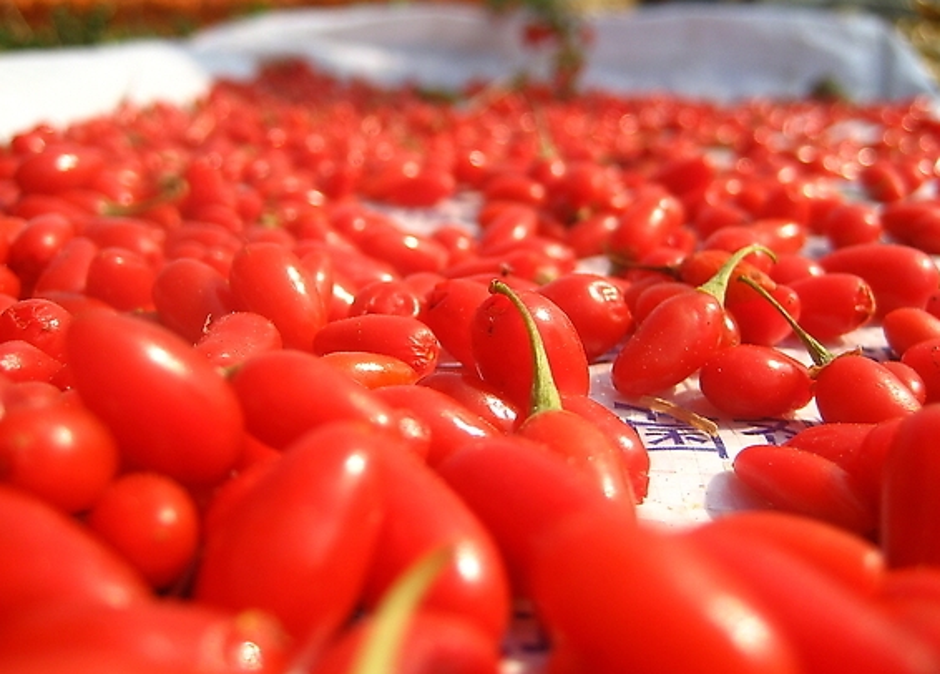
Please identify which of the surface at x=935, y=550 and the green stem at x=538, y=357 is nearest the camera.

The surface at x=935, y=550 is closer to the camera.

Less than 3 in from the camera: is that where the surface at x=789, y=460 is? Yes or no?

No.

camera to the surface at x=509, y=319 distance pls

About 14.2 cm from the camera.

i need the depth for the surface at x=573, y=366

Its depth is about 14.4 cm.

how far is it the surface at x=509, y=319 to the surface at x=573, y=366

Roughly 0.9 cm in a straight line.

